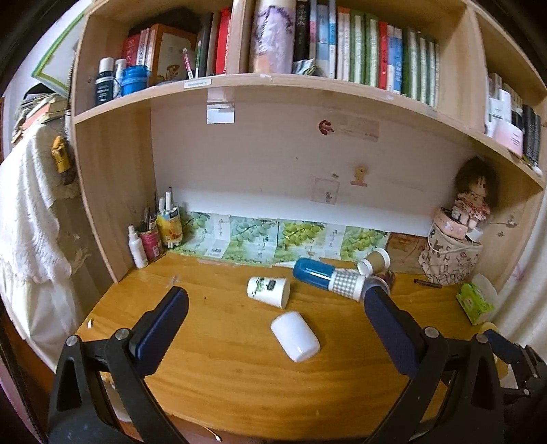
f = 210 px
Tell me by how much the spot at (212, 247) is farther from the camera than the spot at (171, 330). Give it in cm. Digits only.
58.1

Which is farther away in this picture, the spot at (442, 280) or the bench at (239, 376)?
spot at (442, 280)

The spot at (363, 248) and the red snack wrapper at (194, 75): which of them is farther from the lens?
No red snack wrapper in view.

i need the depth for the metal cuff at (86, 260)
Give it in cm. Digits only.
Not in this picture.

